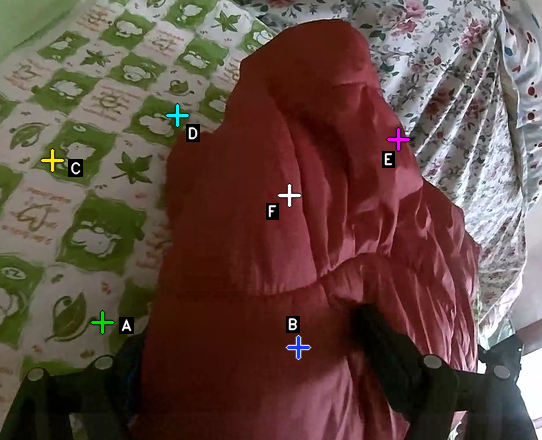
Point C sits 11 cm from the camera.
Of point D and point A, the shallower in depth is point A.
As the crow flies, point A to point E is 19 cm.
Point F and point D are 14 cm apart.
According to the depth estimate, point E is 14 cm from the camera.
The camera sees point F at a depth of 10 cm.
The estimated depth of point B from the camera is 8 cm.
